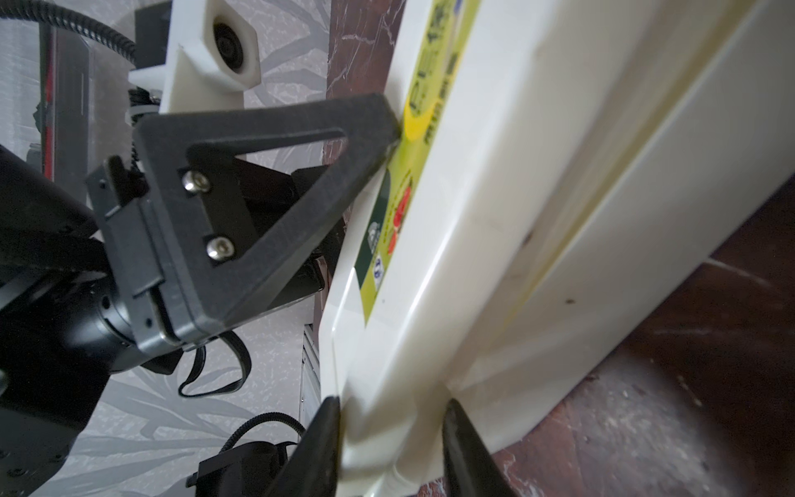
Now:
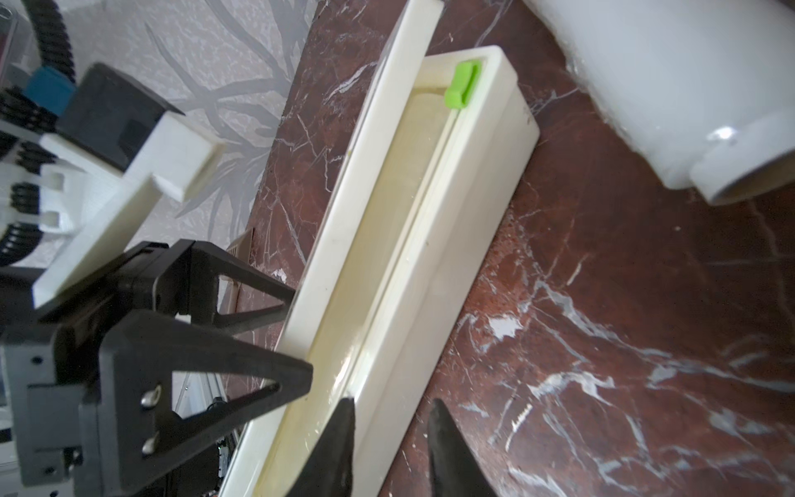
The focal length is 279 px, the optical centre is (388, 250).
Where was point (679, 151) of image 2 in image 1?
out of view
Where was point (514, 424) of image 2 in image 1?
out of view
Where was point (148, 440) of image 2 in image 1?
moved
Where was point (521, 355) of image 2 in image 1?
out of view
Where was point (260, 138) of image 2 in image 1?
hidden
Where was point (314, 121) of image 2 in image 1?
[360, 16]
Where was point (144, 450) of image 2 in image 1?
moved
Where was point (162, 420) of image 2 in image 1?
moved
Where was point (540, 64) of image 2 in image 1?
out of view
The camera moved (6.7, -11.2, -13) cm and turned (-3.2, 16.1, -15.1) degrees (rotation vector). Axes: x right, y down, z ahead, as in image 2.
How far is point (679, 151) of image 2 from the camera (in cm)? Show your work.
Match in image 1: out of view, so can't triangulate
Depth ≈ 11.2 cm
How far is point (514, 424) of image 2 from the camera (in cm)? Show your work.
Match in image 1: out of view, so can't triangulate
Depth ≈ 17.1 cm
